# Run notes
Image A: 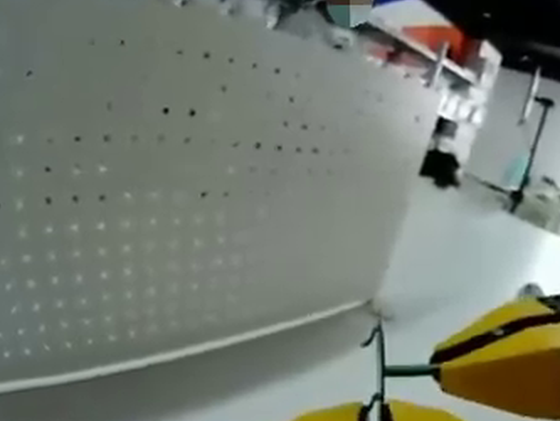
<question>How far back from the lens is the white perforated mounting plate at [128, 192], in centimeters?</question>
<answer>About 30.5 cm</answer>
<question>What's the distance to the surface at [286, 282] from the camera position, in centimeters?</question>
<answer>About 46.5 cm</answer>
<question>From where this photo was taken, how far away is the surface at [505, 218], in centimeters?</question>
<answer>About 152.6 cm</answer>
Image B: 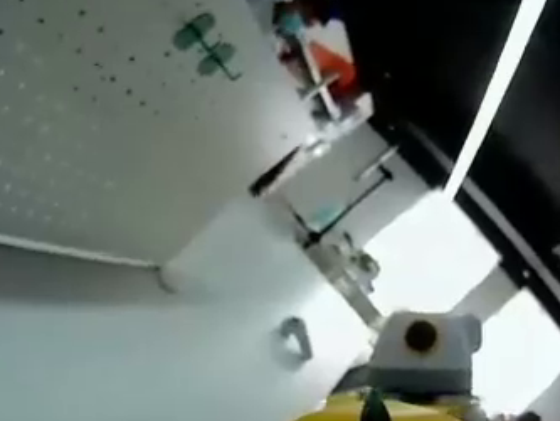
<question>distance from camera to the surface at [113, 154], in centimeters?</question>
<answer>About 37.1 cm</answer>
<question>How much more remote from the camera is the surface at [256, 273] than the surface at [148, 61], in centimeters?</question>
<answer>About 76.8 cm</answer>
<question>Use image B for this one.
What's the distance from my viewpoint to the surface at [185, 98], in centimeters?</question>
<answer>About 37.8 cm</answer>
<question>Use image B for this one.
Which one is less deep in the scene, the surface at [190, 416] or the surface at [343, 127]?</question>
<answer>The surface at [190, 416]</answer>
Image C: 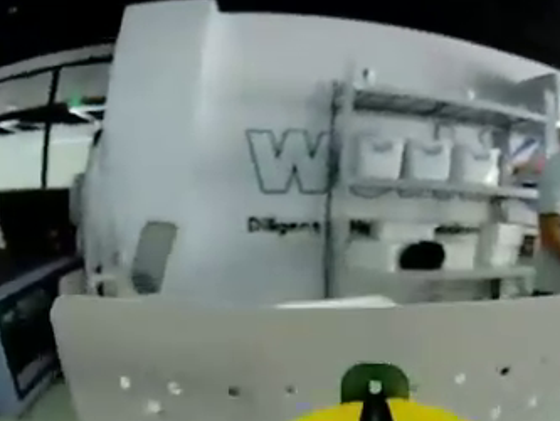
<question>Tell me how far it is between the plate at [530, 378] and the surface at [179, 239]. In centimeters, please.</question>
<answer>About 245.2 cm</answer>
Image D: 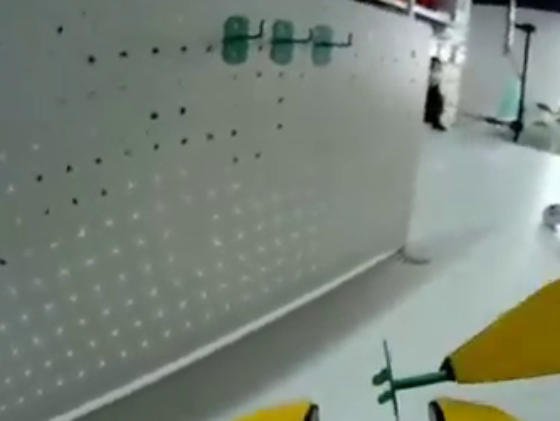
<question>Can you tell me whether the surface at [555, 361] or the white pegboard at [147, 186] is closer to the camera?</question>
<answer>The surface at [555, 361]</answer>
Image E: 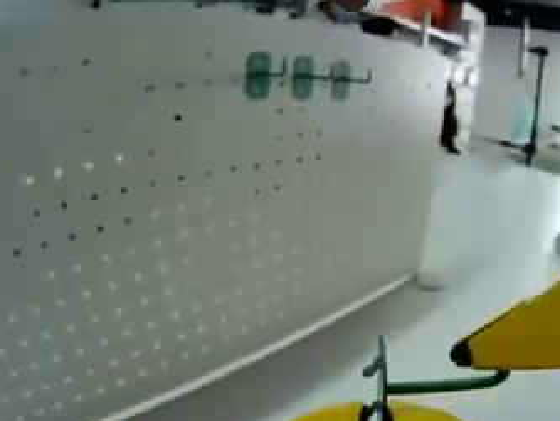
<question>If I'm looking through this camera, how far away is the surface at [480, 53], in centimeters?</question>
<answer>About 429.0 cm</answer>
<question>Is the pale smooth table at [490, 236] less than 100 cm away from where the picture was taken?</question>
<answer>Yes</answer>
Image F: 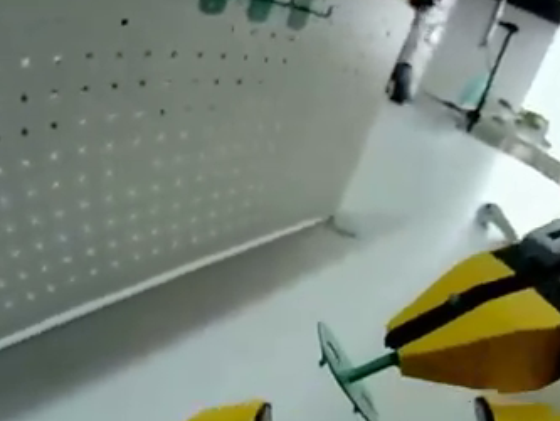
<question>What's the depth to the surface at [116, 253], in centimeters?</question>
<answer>About 34.5 cm</answer>
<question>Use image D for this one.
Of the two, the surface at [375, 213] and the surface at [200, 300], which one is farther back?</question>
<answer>The surface at [375, 213]</answer>
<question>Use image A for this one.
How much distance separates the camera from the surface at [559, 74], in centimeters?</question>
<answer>About 392.1 cm</answer>
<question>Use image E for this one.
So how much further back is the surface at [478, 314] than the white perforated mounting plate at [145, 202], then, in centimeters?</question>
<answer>About 17.2 cm</answer>
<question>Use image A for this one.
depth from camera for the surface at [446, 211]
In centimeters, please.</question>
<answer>About 135.5 cm</answer>
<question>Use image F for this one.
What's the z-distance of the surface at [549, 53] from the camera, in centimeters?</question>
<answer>About 376.7 cm</answer>
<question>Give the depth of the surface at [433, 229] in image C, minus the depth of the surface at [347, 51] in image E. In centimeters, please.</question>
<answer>194.6 cm</answer>
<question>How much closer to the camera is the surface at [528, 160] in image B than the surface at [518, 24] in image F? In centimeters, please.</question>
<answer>98.4 cm</answer>
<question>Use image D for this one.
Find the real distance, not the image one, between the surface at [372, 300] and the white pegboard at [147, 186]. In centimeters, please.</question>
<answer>About 32.1 cm</answer>
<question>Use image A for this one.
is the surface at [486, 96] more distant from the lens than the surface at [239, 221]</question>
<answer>Yes</answer>
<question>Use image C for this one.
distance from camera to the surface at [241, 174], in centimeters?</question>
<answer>About 260.1 cm</answer>
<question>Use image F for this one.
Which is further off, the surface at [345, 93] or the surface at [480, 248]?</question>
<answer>The surface at [480, 248]</answer>
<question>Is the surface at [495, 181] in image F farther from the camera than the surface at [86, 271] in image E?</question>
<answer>Yes</answer>
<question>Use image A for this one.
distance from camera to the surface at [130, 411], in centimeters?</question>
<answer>About 30.9 cm</answer>
